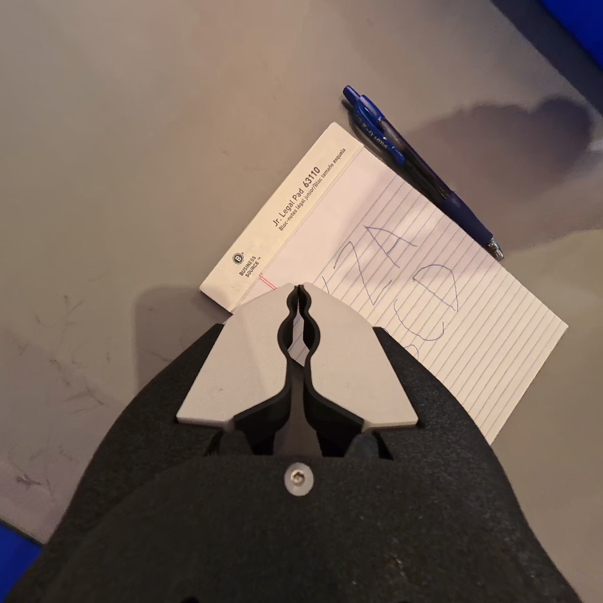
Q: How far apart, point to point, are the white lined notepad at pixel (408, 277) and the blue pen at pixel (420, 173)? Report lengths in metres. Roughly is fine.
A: 0.06 metres.
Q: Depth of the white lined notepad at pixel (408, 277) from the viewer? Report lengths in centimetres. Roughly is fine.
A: 16 centimetres.
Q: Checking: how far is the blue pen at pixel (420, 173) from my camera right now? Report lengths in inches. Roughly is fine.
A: 6 inches.
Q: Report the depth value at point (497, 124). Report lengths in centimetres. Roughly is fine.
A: 17 centimetres.
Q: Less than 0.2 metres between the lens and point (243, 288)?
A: Yes.
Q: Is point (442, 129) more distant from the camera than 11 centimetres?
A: Yes.
